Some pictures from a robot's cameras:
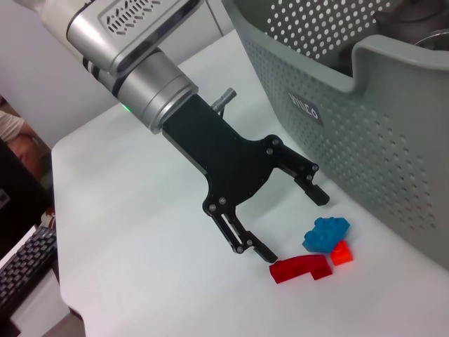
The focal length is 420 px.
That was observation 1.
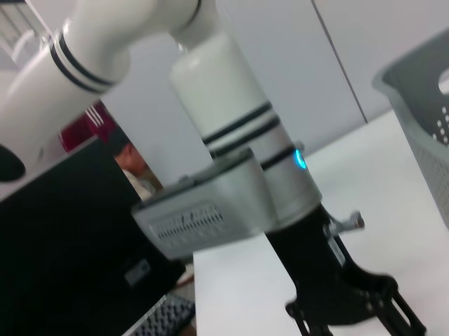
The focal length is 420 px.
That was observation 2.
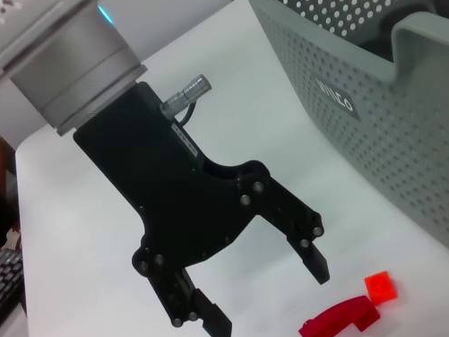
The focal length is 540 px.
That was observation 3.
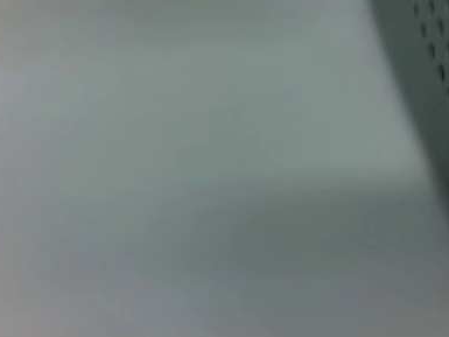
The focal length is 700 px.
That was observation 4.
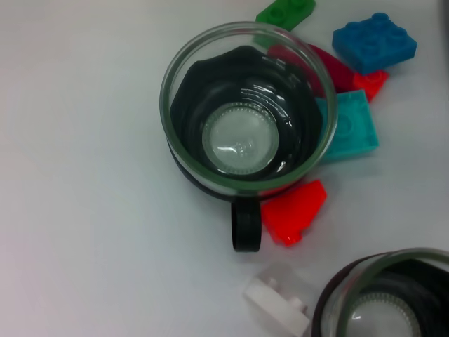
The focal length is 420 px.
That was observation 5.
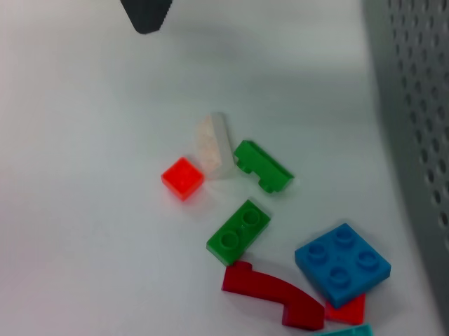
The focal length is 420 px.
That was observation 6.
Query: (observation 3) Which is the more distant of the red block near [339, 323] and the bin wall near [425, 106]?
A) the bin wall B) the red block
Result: B) the red block
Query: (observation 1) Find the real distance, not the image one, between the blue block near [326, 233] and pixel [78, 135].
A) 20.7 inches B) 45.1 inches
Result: A) 20.7 inches
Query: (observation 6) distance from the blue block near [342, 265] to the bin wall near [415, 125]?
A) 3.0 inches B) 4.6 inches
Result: A) 3.0 inches
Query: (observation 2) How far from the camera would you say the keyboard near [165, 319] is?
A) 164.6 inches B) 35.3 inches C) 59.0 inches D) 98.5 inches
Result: B) 35.3 inches
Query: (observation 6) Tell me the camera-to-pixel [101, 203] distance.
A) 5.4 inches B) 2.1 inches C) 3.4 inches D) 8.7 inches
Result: D) 8.7 inches
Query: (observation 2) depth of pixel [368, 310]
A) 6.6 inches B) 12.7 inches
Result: B) 12.7 inches
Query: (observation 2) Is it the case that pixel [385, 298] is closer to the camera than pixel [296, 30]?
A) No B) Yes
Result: B) Yes
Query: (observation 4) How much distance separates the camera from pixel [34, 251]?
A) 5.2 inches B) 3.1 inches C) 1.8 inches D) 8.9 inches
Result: D) 8.9 inches
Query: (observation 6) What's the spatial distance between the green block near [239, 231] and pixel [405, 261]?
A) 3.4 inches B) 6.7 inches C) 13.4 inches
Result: A) 3.4 inches
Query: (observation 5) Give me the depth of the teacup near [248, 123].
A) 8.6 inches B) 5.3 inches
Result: A) 8.6 inches
